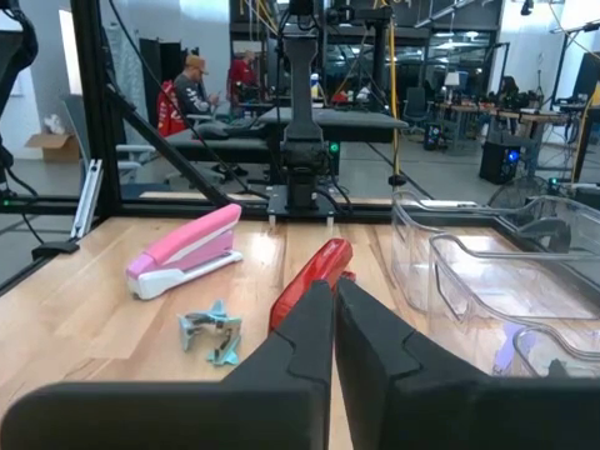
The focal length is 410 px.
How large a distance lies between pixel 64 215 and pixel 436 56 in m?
5.324

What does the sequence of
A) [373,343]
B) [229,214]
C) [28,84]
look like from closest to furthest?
[373,343] → [229,214] → [28,84]

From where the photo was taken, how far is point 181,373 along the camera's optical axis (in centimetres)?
36.0

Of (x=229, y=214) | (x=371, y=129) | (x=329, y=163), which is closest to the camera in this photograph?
(x=229, y=214)

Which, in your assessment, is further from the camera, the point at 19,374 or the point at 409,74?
the point at 409,74

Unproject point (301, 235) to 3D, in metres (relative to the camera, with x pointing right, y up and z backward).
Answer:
(0.003, -0.018, -0.697)

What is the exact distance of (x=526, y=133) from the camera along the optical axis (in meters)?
4.571

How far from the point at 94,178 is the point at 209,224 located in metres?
0.309

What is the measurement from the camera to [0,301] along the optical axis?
46.5 cm

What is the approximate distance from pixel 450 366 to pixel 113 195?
787mm

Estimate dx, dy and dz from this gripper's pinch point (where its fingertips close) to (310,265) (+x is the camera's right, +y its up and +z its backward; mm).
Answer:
(2, -26, -345)

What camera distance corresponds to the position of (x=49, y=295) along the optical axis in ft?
1.575

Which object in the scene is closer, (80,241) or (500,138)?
(80,241)

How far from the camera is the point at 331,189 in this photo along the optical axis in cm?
86.3

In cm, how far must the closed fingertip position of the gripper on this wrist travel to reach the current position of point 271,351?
4.5

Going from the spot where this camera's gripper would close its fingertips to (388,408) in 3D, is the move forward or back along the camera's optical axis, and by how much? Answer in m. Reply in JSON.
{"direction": "back", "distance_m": 0.046}

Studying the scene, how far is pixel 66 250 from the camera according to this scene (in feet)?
1.966

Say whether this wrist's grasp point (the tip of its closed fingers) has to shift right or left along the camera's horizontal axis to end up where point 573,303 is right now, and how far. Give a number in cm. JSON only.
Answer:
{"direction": "right", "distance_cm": 32.8}

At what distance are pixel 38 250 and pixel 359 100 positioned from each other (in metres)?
1.326

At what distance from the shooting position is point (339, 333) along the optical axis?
90mm

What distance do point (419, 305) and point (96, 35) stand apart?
0.654 metres

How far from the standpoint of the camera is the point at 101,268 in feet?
1.830

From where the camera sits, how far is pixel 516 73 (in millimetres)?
4886

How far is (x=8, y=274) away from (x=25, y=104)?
5744 millimetres

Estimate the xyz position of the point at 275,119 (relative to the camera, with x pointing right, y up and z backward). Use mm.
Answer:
(-74, 318, -1225)

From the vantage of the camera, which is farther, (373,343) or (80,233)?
(80,233)

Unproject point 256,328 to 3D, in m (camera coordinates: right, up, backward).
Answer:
(-0.046, -0.110, -0.431)
